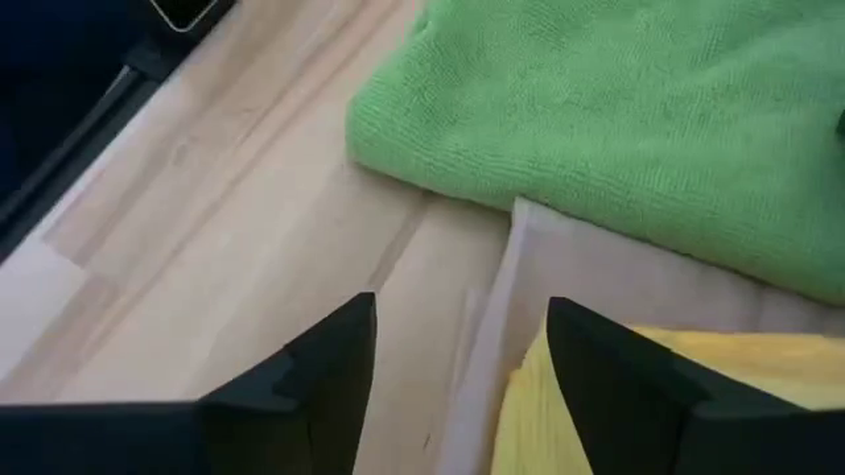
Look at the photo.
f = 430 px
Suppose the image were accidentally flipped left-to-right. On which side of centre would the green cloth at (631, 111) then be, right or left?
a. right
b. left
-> b.
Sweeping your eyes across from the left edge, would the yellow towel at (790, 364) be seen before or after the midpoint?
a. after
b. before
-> a.
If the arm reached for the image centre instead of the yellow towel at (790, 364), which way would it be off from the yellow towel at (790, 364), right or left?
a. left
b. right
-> a.
